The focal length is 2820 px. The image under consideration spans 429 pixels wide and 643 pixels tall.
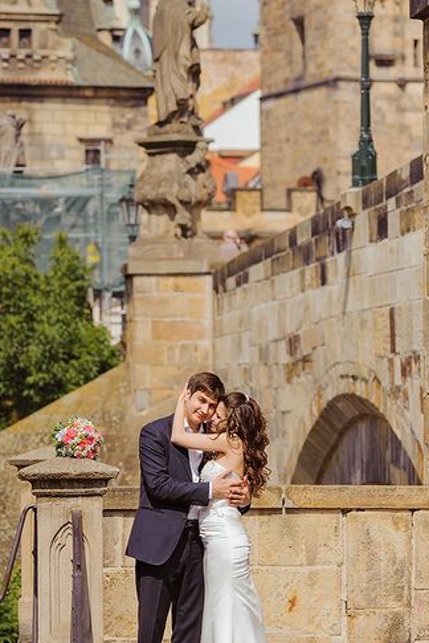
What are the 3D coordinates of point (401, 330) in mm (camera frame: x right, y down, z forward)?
(1268, 63, 19123)

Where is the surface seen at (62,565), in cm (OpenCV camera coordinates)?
(-64, 103, 1193)

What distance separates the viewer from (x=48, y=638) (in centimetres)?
1199

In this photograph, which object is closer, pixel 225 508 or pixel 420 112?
pixel 225 508

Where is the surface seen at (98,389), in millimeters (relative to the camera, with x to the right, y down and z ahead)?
(-1353, 789, 32956)

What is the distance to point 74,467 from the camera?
11837mm

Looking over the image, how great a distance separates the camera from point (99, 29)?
76.1m

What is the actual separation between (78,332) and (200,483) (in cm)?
3198

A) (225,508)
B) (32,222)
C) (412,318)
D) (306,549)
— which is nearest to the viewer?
(225,508)

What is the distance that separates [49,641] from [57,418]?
821 inches

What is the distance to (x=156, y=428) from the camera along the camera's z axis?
11997mm

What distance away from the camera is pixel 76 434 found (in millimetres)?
12072

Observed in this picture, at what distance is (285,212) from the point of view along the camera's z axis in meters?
72.8

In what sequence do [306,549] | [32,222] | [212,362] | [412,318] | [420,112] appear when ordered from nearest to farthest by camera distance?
[306,549] < [412,318] < [212,362] < [32,222] < [420,112]

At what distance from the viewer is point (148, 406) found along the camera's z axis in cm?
3221

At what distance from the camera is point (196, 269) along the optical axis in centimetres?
3145

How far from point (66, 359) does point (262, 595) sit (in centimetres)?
2848

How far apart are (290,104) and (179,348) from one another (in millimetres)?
47113

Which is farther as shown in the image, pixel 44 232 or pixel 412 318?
pixel 44 232

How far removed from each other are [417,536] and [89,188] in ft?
164

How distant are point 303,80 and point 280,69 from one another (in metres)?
1.90

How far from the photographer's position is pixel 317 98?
76292 millimetres

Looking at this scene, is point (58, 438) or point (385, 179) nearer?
point (58, 438)
